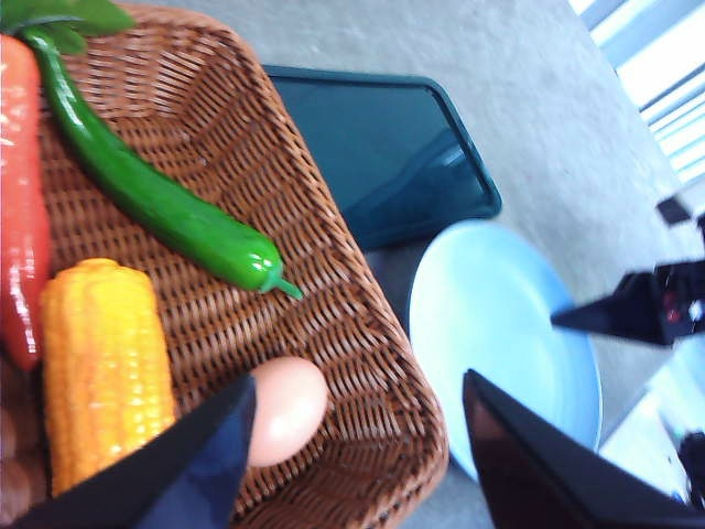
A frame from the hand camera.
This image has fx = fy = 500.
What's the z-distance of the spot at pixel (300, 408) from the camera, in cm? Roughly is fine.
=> 24
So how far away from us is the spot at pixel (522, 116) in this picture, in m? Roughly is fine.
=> 0.63
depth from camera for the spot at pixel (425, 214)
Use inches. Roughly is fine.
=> 17
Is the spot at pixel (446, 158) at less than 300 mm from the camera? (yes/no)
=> no
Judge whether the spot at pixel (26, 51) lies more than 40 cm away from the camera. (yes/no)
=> no
